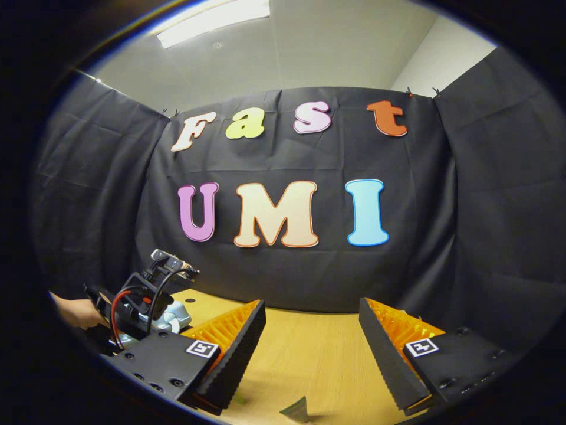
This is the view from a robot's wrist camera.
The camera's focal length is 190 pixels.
How far into the scene is pixel (157, 236), counting from the camera (inches)? Digits only.
Answer: 37.6
Give the depth of pixel (165, 232) relative to the camera. In inches, please. Digits only.
Answer: 36.9
Tell me the distance from the camera to pixel (331, 215). In inches, please. Digits only.
Answer: 29.1
i need the depth for pixel (417, 173)
In inches, please. Digits only.
Answer: 26.6
Estimate how far pixel (417, 173) lies from pixel (369, 258) in the physical scene. In inches, please. Digits only.
Answer: 19.2
Roughly how much farther back than pixel (283, 193) is pixel (173, 152) (inches)? Digits only.
Answer: 8.8
How far is pixel (331, 215) located from pixel (165, 232) (inches)? Digits only.
Answer: 35.8
